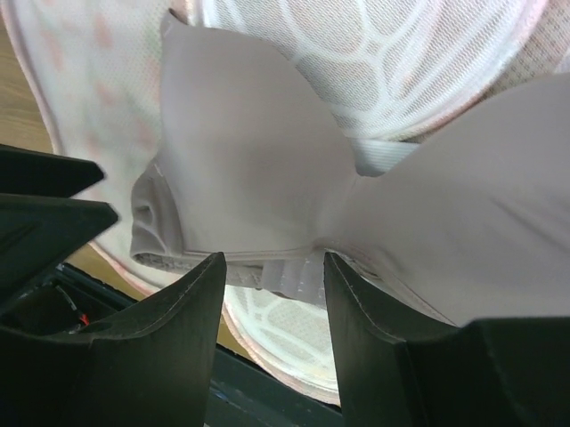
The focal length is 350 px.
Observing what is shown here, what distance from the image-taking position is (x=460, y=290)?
0.150 meters

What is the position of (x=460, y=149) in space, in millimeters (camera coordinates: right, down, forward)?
(68, -26, 136)

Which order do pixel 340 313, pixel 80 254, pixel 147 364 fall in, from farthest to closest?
pixel 80 254 → pixel 340 313 → pixel 147 364

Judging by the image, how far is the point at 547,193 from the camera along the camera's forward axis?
0.127 metres

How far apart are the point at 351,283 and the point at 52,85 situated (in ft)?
1.011

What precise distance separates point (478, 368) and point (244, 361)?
305mm

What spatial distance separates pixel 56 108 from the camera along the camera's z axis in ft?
0.967

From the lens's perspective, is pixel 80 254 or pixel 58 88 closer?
pixel 58 88

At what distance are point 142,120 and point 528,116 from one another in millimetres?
232

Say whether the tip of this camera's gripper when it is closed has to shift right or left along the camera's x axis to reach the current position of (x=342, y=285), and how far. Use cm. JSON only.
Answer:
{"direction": "right", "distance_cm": 2.3}

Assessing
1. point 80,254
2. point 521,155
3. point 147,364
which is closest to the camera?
point 147,364

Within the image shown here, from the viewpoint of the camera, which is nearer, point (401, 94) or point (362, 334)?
point (362, 334)

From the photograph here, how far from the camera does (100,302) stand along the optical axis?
0.387 meters

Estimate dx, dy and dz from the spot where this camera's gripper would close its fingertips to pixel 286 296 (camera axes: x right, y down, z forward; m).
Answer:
(0.005, 0.028, 0.056)

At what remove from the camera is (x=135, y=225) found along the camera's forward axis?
22.0 centimetres

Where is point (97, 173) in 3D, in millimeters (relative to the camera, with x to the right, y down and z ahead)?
(-128, -28, 235)

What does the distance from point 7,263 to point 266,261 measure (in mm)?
125

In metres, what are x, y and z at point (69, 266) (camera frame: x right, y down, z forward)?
(-0.249, 0.058, 0.396)

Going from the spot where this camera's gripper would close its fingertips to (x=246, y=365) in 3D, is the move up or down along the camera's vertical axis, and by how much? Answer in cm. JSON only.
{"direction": "down", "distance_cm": 11.5}

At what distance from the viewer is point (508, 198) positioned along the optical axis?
5.17 inches

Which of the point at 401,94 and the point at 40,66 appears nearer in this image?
the point at 401,94

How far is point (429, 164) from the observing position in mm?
142

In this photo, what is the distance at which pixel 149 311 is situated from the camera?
0.279ft

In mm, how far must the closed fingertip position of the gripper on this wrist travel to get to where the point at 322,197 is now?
40

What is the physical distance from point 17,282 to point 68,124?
0.178m

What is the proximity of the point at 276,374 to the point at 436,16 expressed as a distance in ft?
0.746

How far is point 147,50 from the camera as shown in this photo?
225 millimetres
